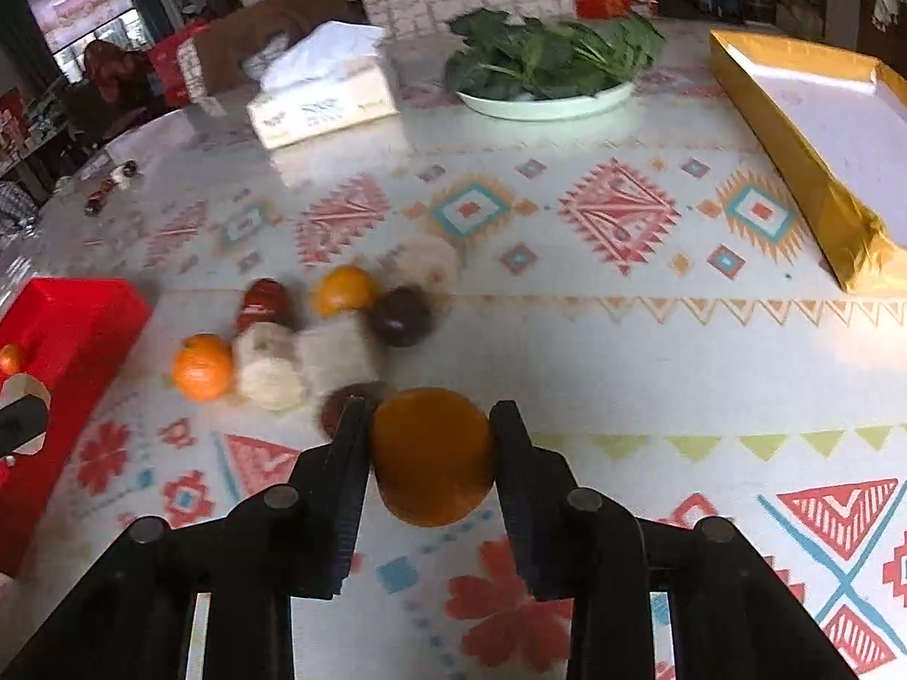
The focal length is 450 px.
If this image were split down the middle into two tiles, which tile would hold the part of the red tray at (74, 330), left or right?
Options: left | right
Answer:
left
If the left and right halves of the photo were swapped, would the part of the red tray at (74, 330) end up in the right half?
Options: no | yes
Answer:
yes
